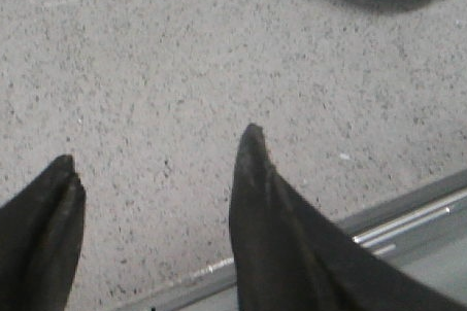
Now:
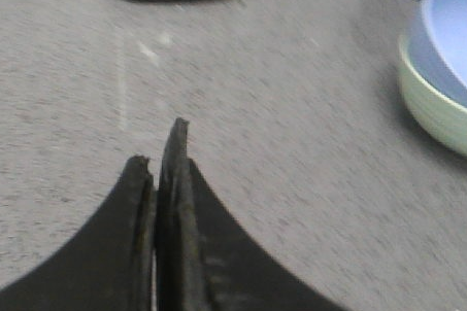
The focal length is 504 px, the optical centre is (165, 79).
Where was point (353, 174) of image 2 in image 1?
[248, 34]
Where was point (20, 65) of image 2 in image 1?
out of view
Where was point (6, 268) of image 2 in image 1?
out of view
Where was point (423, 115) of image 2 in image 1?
out of view
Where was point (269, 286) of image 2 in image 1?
on the gripper
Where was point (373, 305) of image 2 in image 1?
hidden
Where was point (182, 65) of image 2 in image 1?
out of view
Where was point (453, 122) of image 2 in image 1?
out of view
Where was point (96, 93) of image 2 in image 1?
out of view
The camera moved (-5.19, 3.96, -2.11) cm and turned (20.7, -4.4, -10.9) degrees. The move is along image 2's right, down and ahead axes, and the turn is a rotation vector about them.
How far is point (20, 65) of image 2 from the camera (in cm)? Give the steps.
Match in image 1: out of view, so can't triangulate
Depth by eye ≈ 41.9 cm
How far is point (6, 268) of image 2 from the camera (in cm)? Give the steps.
Match in image 1: out of view, so can't triangulate
Depth by eye ≈ 27.6 cm
